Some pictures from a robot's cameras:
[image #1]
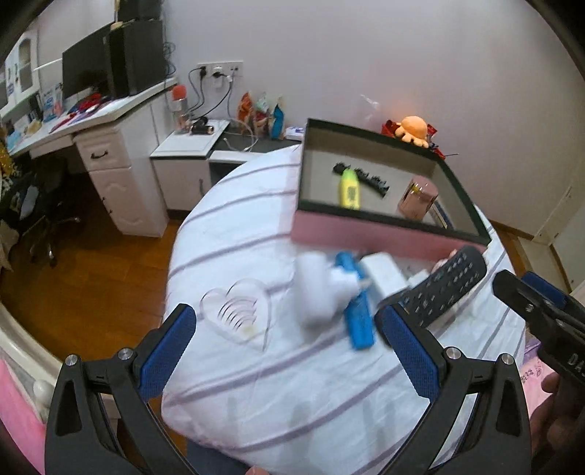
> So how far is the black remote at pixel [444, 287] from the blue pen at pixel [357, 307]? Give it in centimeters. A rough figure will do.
10 centimeters
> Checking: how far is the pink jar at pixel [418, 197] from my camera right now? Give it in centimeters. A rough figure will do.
27 centimeters
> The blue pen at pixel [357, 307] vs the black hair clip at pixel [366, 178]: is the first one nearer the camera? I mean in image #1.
yes
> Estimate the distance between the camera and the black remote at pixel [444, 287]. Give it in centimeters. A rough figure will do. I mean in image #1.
19 centimeters
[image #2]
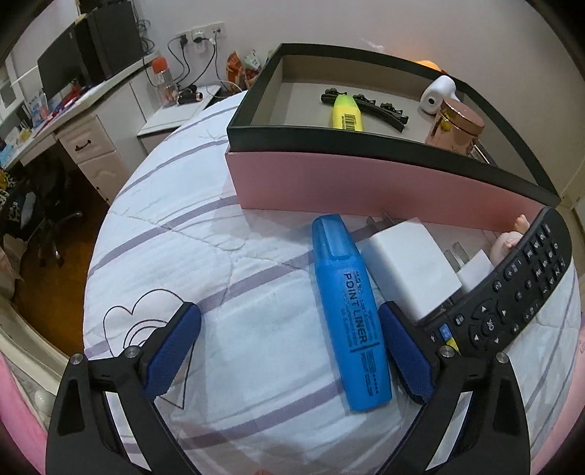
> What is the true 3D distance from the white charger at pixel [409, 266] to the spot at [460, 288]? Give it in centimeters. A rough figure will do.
4 centimeters
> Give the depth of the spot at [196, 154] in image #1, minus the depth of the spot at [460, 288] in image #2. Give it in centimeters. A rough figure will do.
78 centimeters
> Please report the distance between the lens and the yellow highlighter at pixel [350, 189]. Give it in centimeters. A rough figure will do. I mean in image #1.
30 centimeters
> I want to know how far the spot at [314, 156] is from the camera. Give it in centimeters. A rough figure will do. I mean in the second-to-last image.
38 centimeters
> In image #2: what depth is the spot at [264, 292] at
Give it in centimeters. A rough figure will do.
11 centimeters
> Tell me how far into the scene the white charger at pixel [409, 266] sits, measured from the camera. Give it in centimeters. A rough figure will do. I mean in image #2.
10 centimeters
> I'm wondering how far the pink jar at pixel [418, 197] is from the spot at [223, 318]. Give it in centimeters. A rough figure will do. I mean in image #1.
29 centimeters
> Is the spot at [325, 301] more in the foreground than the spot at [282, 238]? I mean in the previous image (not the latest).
yes
